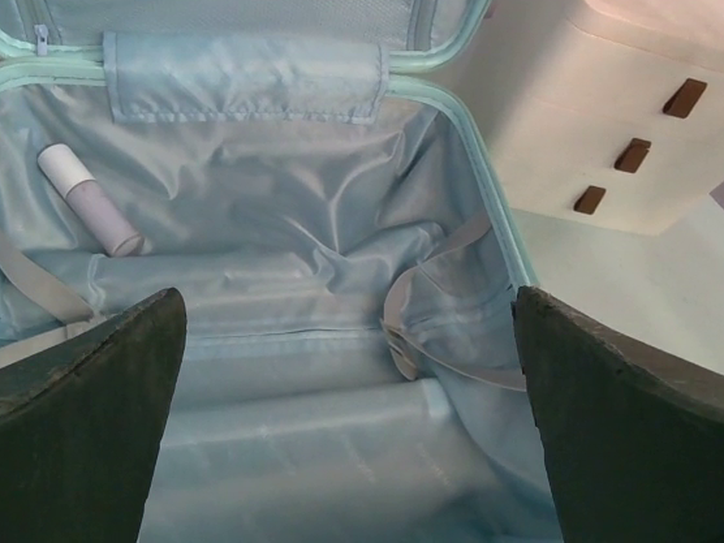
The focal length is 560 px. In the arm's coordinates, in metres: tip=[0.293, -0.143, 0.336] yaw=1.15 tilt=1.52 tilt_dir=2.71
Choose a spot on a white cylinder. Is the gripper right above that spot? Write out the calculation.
White cylinder: pixel (67, 172)
Where the gripper would land: (251, 515)
Error right in the picture ≈ -0.187 m
Error up in the picture ≈ 0.255 m
Picture right, in the arm's axes = (cos(yaw), sin(yaw)) = (cos(1.15), sin(1.15)) = (0.408, 0.913)
Picture up, in the arm's axes = (-sin(yaw), cos(yaw)) = (-0.913, 0.408)
Move = error right · picture right + error up · picture up = -0.187 · (0.408, 0.913) + 0.255 · (-0.913, 0.408) = (-0.309, -0.067) m
Goal = tip + move = (0.293, -0.143) + (-0.309, -0.067) = (-0.016, -0.210) m
Distance to move = √((-0.309)² + (-0.067)²) = 0.316 m
Lined up (within 0.02 m)? 0.316 ≥ 0.02, so no
